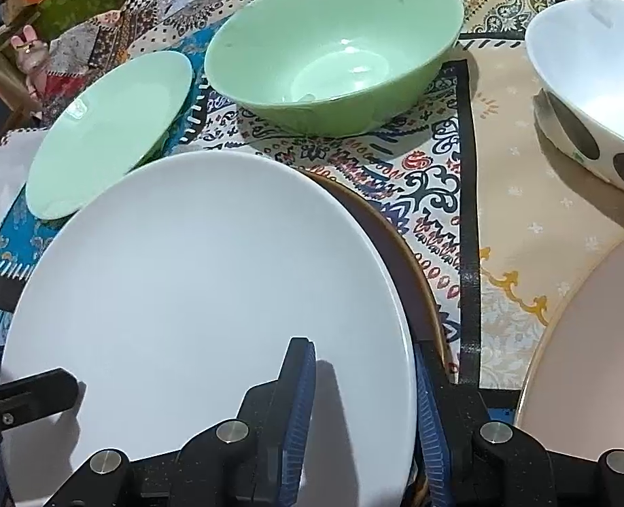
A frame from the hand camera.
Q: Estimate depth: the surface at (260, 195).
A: ~0.146 m
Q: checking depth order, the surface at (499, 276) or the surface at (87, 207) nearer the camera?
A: the surface at (499, 276)
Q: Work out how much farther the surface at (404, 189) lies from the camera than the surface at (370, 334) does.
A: ~0.059 m
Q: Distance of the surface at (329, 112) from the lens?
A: ~0.180 m
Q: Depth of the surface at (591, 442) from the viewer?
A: ~0.097 m
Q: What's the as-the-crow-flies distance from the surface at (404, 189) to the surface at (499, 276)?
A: ~0.056 m
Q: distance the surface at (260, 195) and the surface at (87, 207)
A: ~0.093 m
